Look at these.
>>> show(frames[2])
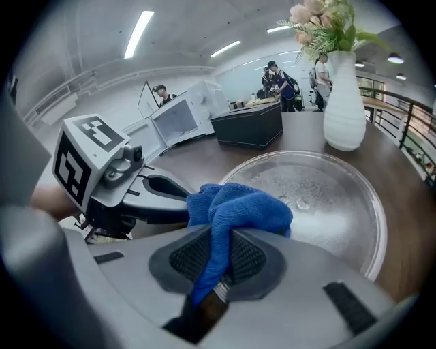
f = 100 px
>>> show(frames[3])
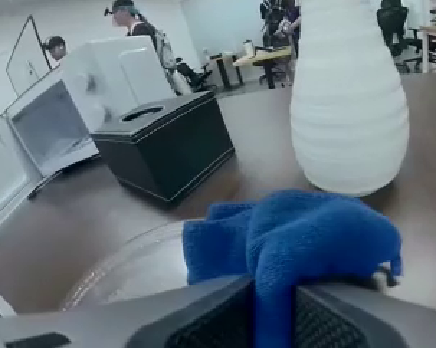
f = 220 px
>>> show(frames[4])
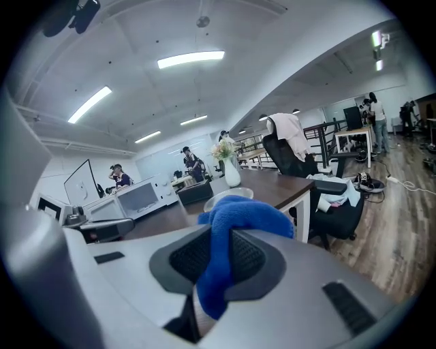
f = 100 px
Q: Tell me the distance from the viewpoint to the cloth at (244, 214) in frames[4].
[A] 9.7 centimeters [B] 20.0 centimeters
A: [A] 9.7 centimeters
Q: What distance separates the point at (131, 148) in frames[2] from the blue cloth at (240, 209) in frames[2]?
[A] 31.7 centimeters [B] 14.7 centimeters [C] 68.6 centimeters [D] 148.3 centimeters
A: [B] 14.7 centimeters
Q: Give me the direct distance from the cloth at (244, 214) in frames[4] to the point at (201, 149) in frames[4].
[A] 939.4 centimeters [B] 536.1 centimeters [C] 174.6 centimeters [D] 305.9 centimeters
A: [B] 536.1 centimeters
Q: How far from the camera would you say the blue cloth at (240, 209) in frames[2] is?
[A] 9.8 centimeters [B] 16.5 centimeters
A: [A] 9.8 centimeters
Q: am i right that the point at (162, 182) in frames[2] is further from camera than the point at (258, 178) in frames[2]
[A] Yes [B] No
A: [B] No
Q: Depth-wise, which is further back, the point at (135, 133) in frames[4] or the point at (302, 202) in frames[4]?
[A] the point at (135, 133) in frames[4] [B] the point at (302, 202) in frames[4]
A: [A] the point at (135, 133) in frames[4]
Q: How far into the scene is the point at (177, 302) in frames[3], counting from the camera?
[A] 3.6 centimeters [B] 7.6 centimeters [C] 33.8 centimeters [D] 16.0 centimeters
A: [B] 7.6 centimeters
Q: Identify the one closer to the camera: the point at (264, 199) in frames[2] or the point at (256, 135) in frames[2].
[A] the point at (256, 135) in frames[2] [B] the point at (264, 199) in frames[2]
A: [B] the point at (264, 199) in frames[2]
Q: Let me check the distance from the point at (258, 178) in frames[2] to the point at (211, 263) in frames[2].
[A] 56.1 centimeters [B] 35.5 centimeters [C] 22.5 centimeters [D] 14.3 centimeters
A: [D] 14.3 centimeters
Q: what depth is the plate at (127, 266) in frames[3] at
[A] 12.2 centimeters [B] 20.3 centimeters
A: [B] 20.3 centimeters
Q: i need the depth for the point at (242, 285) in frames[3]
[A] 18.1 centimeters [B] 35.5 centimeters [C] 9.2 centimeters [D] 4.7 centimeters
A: [C] 9.2 centimeters
